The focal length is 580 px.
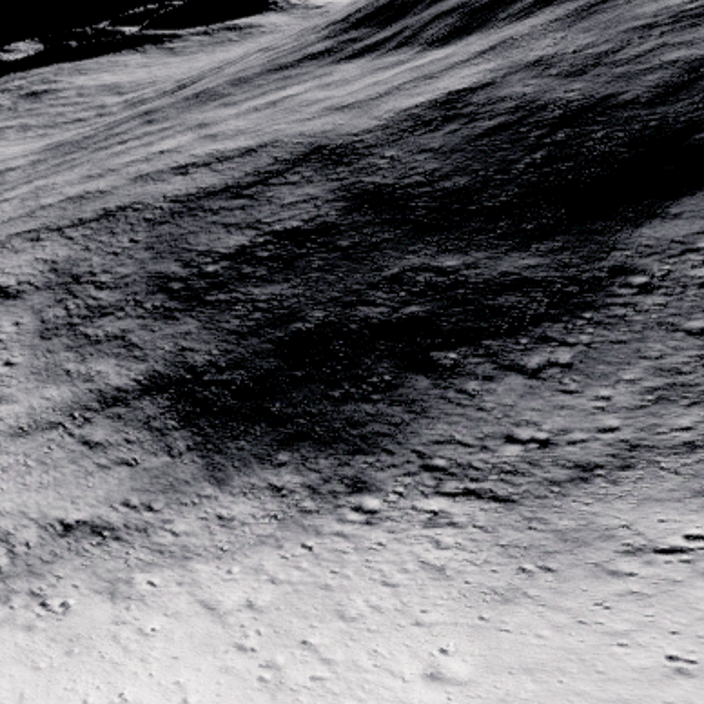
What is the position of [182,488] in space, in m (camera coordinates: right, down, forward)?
(-10.96, 8.85, 35.67)

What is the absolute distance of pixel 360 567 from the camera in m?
26.9

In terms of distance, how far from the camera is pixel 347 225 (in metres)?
59.1

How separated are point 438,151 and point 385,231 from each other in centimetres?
1558

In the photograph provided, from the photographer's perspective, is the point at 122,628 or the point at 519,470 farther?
the point at 519,470

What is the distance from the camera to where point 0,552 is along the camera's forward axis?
3064cm

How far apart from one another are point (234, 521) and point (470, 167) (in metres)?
43.1

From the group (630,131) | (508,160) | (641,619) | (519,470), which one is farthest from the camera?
(508,160)

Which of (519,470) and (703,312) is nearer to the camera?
(519,470)

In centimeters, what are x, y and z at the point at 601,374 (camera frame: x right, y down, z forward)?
(1373, 150, 3388)

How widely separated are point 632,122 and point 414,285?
25371mm

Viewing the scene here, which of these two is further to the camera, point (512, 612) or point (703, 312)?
point (703, 312)

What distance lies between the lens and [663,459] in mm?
27100

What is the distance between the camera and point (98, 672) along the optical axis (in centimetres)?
2252

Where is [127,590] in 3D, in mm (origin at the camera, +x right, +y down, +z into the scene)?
(-11736, 12472, 28054)

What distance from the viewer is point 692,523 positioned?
2346 centimetres

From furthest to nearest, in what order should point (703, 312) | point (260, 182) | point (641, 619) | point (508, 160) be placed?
point (260, 182) > point (508, 160) > point (703, 312) > point (641, 619)

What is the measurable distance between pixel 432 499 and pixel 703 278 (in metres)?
21.7

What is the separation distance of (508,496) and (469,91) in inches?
2555

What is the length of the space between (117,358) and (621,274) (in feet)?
127

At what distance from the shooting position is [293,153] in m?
81.9

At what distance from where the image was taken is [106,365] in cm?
4752

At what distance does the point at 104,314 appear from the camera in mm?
54603
